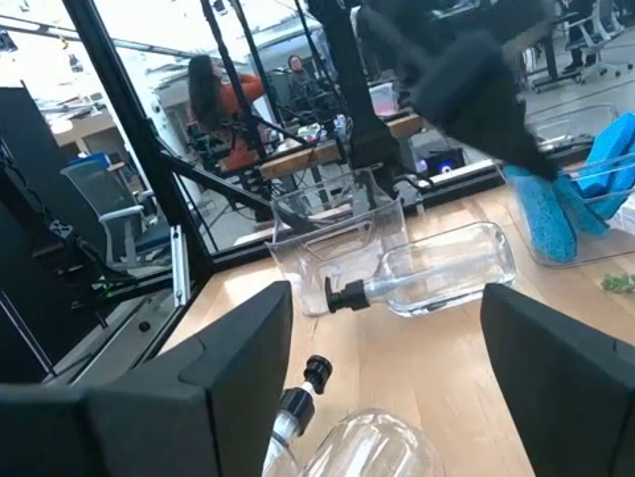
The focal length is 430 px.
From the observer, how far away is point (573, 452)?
68 millimetres

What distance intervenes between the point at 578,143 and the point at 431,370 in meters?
0.595

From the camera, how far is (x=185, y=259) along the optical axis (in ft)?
2.654

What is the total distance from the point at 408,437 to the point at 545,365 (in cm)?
25.3

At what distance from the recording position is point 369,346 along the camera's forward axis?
434 mm

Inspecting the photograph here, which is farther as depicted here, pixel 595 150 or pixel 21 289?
pixel 21 289

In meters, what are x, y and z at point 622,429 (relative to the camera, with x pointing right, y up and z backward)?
(0.044, -0.028, -0.058)

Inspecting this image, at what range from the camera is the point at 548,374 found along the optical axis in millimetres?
75

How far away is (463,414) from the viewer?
308 millimetres

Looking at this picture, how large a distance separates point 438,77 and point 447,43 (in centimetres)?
7.3

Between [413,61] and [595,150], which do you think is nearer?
[413,61]

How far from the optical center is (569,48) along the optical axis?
4210 mm

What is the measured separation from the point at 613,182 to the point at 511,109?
261mm

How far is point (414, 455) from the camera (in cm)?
28.5

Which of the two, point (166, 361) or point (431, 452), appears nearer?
point (166, 361)

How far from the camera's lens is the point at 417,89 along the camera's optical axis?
276mm

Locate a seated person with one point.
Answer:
(221, 98)

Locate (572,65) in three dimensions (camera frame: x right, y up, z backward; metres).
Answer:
(2.675, 1.814, -4.261)
